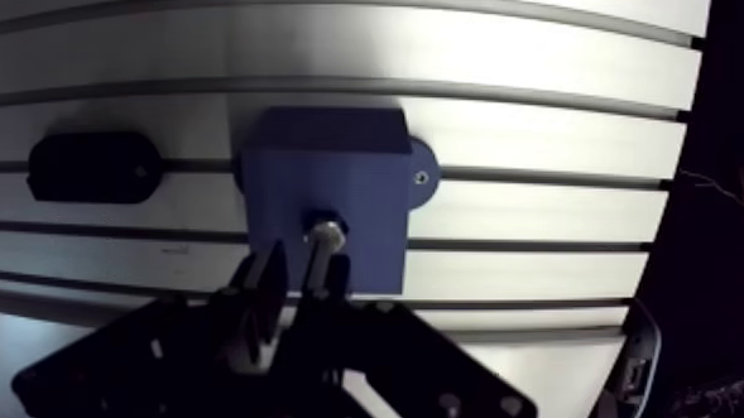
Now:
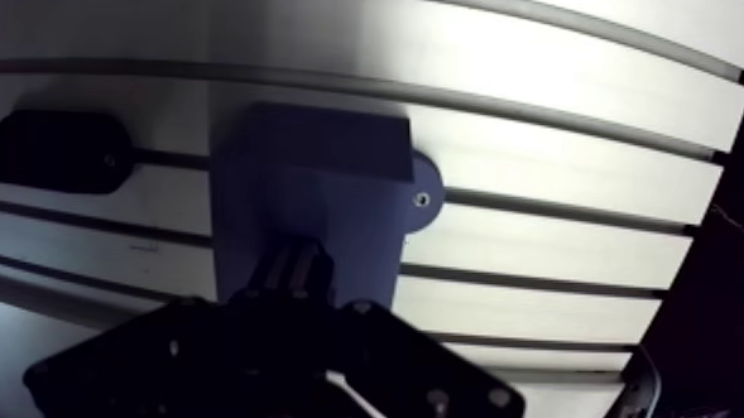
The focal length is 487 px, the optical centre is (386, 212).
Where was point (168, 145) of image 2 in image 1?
[194, 153]
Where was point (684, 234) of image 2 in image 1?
[659, 189]
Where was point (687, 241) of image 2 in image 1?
[664, 196]
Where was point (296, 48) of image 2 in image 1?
[301, 58]
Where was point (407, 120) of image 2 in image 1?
[401, 110]
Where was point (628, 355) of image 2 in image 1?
[625, 309]
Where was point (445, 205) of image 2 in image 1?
[441, 181]
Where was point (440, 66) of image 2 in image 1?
[424, 61]
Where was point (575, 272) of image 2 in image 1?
[564, 232]
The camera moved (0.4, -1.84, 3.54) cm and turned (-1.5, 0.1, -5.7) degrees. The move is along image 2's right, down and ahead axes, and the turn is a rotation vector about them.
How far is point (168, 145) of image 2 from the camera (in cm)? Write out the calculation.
Match in image 1: (194, 153)
Lens distortion: too large to triangulate
Depth ~ 23.7 cm
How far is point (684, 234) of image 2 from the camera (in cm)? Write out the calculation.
Match in image 1: (659, 189)
Lens distortion: too large to triangulate
Depth ~ 26.3 cm
